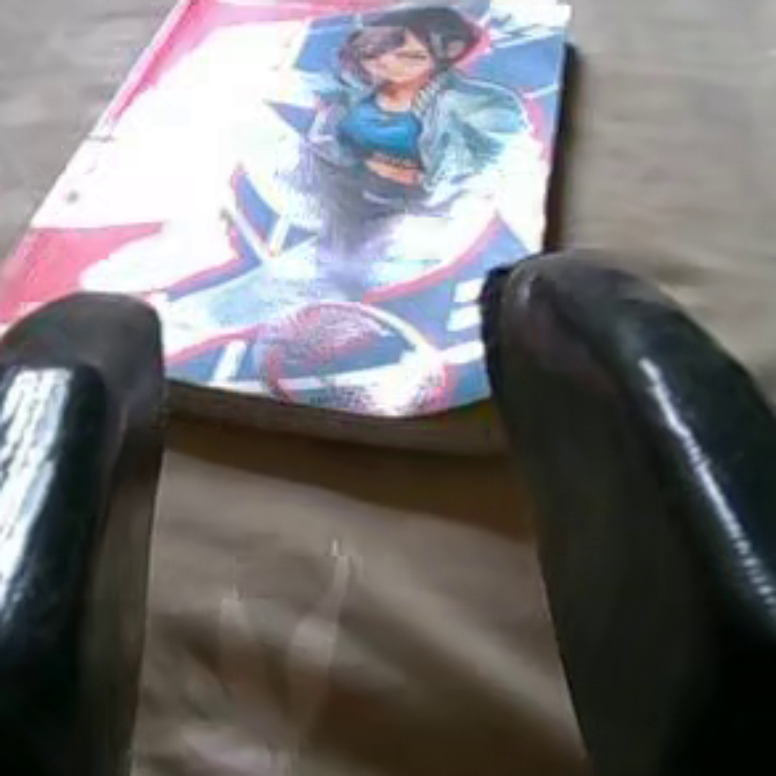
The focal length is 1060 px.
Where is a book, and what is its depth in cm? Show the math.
Pixel: (295, 202)
Edges: (71, 156), (546, 222)
Apparent span = sqrt((546 - 71)^2 + (222 - 156)^2) = 480 px
True span: about 15.0 cm
Distance from the camera = focal length * true span / apparent span = 1060 * 15.0 / 480 = 33.1 cm
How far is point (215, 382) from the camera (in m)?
0.261
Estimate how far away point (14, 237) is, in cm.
32.4
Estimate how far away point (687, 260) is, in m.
0.297
